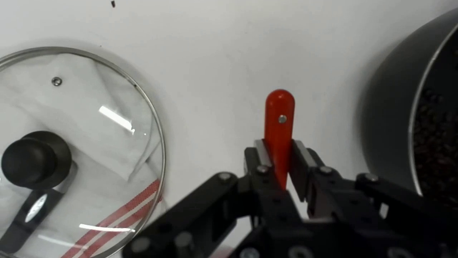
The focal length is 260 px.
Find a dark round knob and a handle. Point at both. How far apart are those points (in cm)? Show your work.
Dark round knob: pixel (29, 159), depth ≈ 23.5 cm
Handle: pixel (43, 199), depth ≈ 28.9 cm
Offset in the image plane ≈ 5.6 cm
Depth offset = 28.9 - 23.5 = 5.4 cm
Total distance = sqrt(offset in the image plane^2 + depth offset^2) = sqrt(5.6^2 + 5.4^2) = 7.8 cm
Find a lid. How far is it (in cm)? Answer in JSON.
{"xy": [83, 147], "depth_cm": 27.7}
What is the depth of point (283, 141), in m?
0.16
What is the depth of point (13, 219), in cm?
28.9
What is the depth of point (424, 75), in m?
0.20
